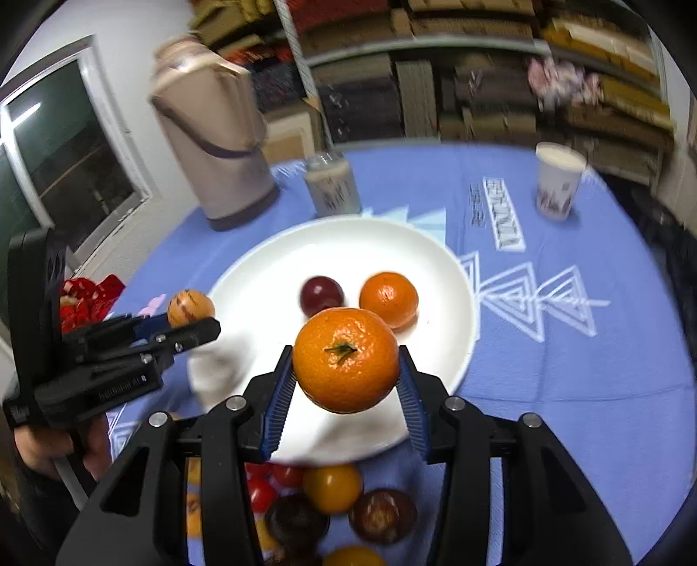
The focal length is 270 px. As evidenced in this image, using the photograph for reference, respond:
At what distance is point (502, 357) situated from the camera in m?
0.182

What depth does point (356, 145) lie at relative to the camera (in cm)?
125.2

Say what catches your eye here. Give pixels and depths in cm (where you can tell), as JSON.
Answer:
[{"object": "streaked fruit", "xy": [190, 307], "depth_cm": 16.7}, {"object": "plate", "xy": [270, 270], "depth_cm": 30.2}, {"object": "blue cloth", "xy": [567, 391]}, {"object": "mandarin", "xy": [346, 359], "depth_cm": 9.6}]

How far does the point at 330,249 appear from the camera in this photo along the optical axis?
30.5cm

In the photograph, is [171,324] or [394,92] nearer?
[171,324]

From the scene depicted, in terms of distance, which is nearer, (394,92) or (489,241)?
(489,241)

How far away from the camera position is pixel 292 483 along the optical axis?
0.140m

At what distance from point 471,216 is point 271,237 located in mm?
284

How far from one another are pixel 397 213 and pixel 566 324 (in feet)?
0.830

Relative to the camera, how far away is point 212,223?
45.9 cm

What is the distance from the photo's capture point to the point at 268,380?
9.1cm

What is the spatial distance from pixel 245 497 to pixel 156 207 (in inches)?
59.95

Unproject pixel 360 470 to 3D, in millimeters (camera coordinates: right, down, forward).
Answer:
(11, 128, 154)

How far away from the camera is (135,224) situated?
1.028m

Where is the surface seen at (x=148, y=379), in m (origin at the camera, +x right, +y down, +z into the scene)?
(-0.102, 0.049, 0.106)

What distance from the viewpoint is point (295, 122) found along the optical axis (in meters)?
1.139

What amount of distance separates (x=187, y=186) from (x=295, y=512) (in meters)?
1.588

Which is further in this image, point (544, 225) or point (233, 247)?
point (233, 247)
